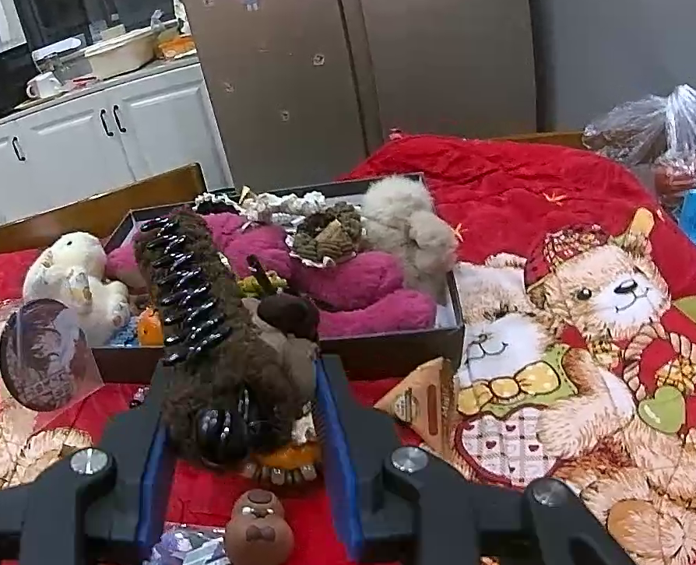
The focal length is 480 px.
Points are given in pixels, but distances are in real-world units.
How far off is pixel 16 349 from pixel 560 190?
1.574ft

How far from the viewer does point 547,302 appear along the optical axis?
13.48 inches

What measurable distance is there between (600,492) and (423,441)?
0.111m

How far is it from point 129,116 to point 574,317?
66.29 inches

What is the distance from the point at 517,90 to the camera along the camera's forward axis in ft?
3.922

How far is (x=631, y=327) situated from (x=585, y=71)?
3.155 ft

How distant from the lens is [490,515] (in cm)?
7.2

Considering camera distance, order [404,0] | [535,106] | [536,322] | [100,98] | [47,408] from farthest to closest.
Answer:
[100,98] → [535,106] → [404,0] → [536,322] → [47,408]

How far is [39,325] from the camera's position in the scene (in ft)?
0.635

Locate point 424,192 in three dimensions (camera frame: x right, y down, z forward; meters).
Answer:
(0.059, -0.066, 0.356)

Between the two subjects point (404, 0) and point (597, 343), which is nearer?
point (597, 343)

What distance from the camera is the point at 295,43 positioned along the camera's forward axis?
109.7 cm

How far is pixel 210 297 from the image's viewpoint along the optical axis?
12.0cm

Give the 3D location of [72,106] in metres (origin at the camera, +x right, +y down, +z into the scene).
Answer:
(-1.018, -0.665, 1.496)

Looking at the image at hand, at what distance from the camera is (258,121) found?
1221 millimetres

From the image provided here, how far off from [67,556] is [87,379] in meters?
0.196

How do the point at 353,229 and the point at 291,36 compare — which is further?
the point at 291,36

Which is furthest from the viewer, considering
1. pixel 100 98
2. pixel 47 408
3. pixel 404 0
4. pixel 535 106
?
pixel 100 98

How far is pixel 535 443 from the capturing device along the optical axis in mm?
255

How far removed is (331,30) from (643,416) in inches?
43.84

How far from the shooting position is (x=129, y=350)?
307 millimetres

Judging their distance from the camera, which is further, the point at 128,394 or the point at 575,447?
the point at 128,394

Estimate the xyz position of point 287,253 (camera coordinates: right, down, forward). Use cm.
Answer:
(-4.4, -2.1, 34.5)
